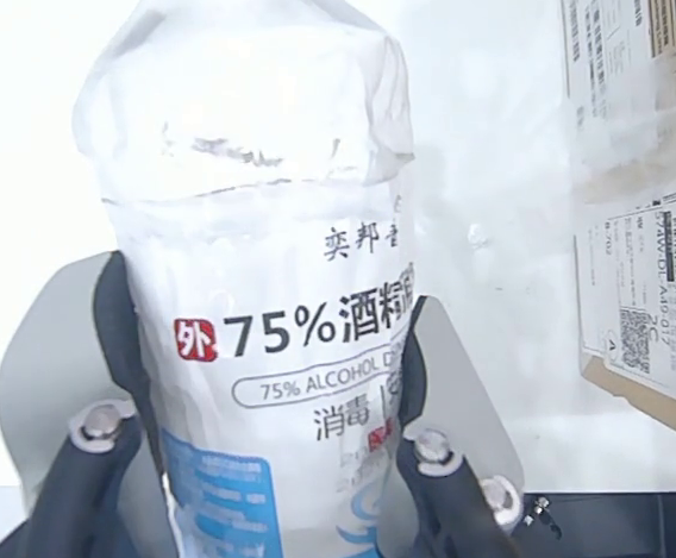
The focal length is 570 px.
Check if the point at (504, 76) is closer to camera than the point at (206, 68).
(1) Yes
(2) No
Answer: (2)
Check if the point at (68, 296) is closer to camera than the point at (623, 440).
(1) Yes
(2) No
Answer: (1)
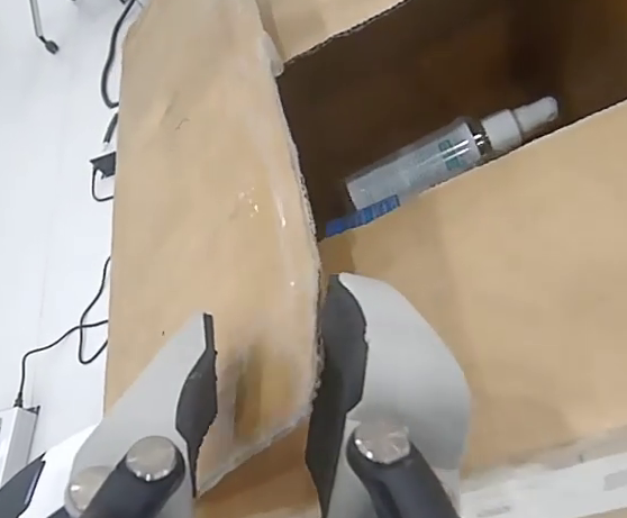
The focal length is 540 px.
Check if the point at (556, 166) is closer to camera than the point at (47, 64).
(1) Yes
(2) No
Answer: (1)
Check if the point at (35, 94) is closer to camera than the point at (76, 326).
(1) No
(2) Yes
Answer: (1)
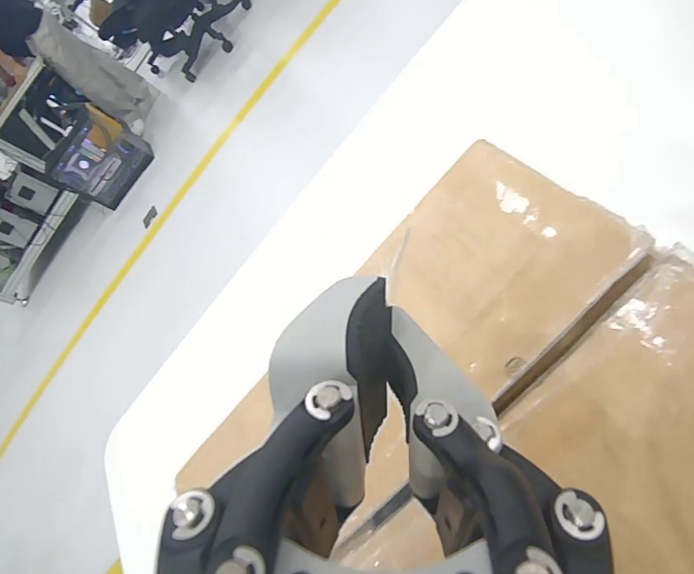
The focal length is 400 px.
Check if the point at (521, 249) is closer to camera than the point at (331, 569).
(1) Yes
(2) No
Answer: (2)
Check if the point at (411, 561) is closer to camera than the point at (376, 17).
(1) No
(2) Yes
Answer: (2)
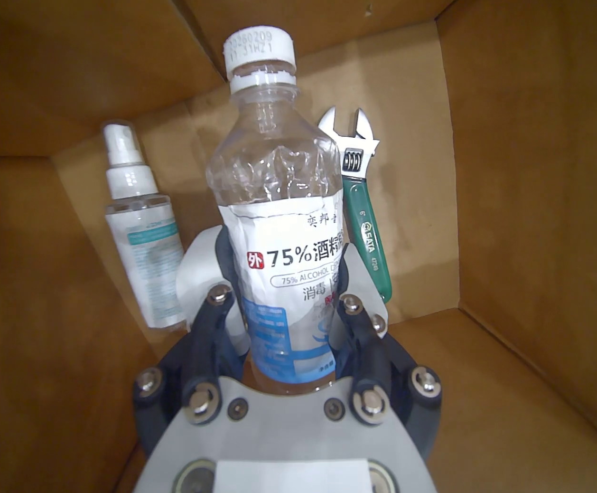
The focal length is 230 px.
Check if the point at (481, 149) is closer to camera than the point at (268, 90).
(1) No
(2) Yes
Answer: (1)
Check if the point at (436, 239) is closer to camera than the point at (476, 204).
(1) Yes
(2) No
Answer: (2)
